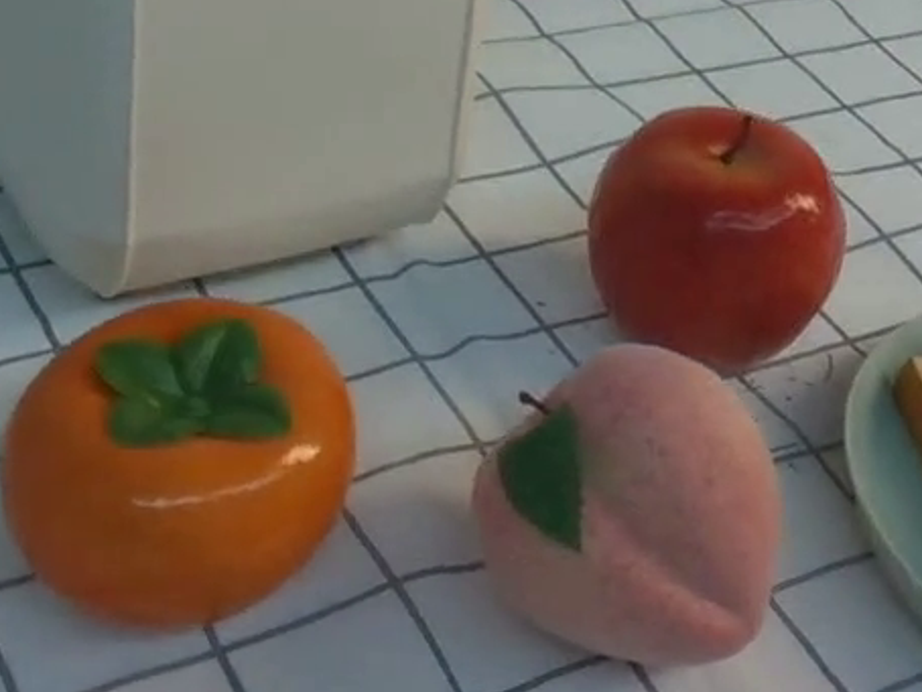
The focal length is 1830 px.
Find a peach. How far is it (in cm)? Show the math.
Position in the image: (622, 486)
Edge pixels: (602, 653), (653, 347)
Size in the image = sqrt((653 - 602)**2 + (653 - 347)**2) = 310 px
True size ~ 7.7 cm
Distance from the camera = focal length * true size / size in the image = 1830 * 7.7 / 310 = 45.5 cm
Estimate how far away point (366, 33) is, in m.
0.534
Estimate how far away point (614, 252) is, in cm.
56.3
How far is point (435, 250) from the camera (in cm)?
61.6
